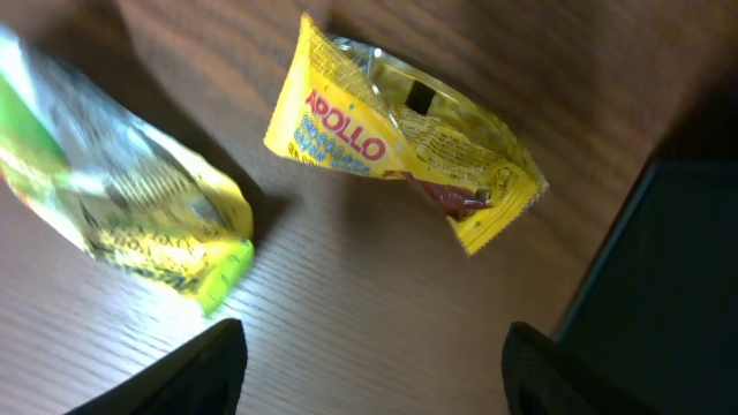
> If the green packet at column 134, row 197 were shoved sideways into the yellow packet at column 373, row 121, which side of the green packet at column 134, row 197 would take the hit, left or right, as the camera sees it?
right
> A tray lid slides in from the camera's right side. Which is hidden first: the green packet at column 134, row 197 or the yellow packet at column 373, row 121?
the yellow packet
